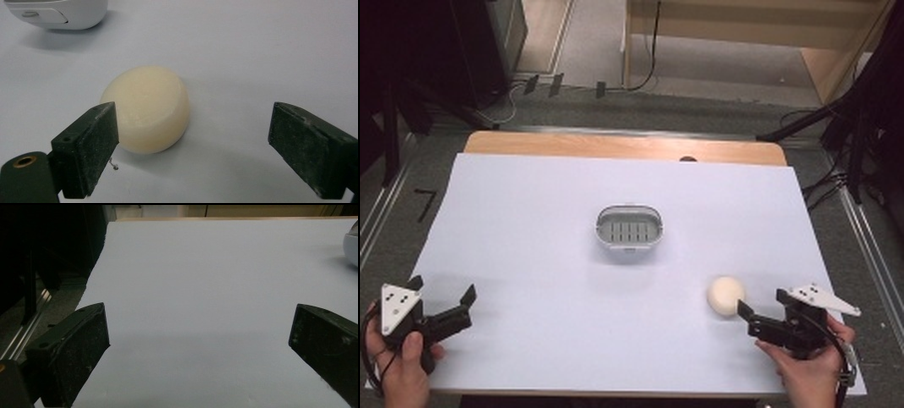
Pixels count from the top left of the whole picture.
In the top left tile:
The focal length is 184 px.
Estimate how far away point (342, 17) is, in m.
0.18
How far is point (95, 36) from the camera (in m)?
0.25
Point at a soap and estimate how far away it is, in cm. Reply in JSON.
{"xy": [146, 108], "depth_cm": 12.1}
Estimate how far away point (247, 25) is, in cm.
20.5
